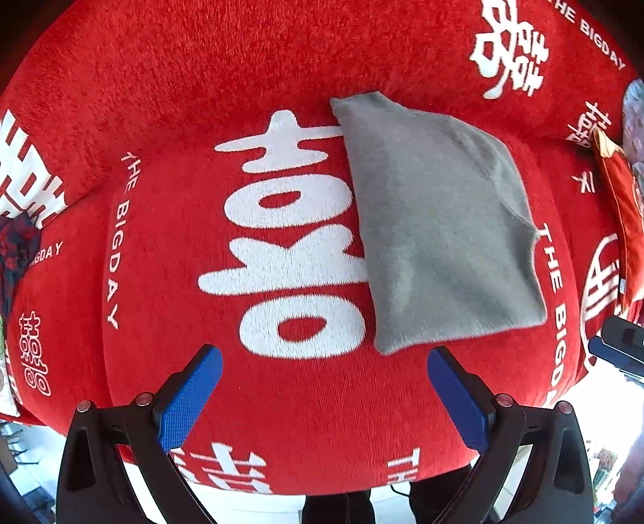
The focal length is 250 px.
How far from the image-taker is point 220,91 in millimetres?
215

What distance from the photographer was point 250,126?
0.27 metres

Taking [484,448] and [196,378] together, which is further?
[196,378]

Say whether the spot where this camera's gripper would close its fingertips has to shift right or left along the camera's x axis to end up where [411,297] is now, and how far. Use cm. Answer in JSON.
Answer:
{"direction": "right", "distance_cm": 7.4}

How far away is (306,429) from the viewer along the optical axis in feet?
0.61

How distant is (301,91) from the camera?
0.793 feet

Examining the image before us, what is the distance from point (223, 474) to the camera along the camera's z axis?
0.18 metres

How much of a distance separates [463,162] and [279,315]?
26.1 cm

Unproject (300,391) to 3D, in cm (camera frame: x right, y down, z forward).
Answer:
(-1.8, 10.2, 19.7)

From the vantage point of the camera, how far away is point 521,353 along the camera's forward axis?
187mm

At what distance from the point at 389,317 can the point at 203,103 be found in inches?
12.40

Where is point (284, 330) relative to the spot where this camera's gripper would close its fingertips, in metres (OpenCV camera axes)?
(-0.033, 0.017, 0.085)

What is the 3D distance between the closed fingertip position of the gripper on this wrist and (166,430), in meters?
0.09

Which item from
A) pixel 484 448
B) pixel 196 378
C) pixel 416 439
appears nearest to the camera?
pixel 484 448

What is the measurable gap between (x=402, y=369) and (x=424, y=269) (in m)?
0.09

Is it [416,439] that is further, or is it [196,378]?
[416,439]

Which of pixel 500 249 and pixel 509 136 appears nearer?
pixel 500 249

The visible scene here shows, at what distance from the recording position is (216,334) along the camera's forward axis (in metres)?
0.22

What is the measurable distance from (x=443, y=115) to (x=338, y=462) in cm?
42.9

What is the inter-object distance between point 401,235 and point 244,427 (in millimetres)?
227

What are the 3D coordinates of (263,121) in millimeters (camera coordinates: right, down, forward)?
(-75, -195, 271)

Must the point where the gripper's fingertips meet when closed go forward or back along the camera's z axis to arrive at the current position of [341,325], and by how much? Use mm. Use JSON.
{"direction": "forward", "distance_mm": 85}

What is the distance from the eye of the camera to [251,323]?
21.6 cm

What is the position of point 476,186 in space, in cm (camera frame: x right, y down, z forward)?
(16.9, -9.4, 22.0)

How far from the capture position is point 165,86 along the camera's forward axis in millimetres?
178

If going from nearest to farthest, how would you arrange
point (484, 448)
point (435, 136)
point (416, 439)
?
point (484, 448) → point (416, 439) → point (435, 136)

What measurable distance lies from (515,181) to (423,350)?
0.24 metres
